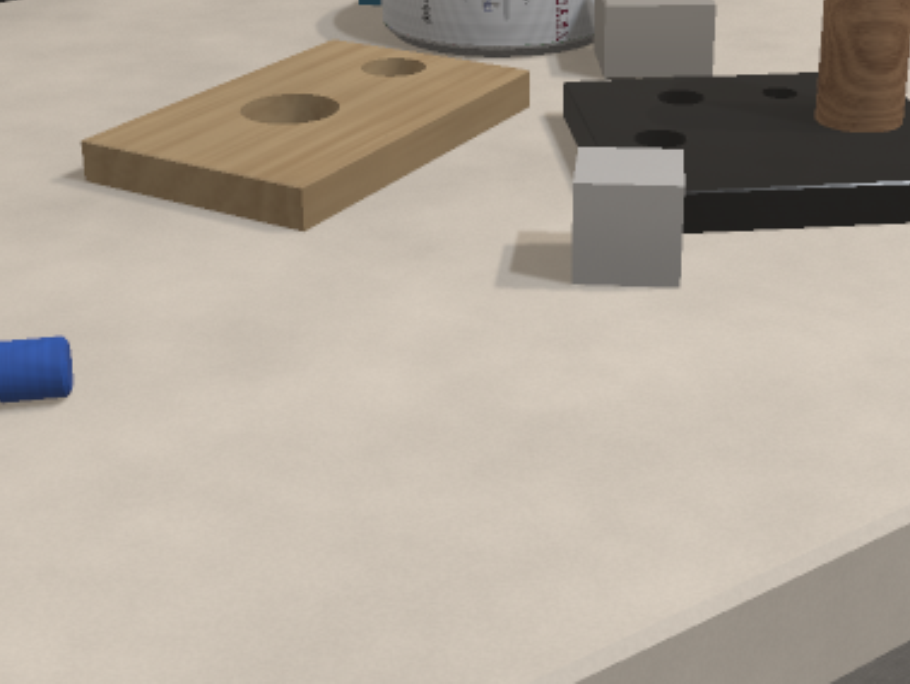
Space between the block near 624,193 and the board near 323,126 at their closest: 0.062 m
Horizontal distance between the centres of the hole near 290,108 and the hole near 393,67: 0.048 m
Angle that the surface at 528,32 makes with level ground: 90 deg
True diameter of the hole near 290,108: 0.028 m
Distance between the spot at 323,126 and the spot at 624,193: 0.110 m
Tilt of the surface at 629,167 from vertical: 90 deg
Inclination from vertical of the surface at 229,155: 90 deg
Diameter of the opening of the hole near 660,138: 0.015 m
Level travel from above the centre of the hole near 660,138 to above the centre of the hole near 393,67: 0.100 m
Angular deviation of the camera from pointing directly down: 64 deg
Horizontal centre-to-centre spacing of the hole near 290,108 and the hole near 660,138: 0.104 m
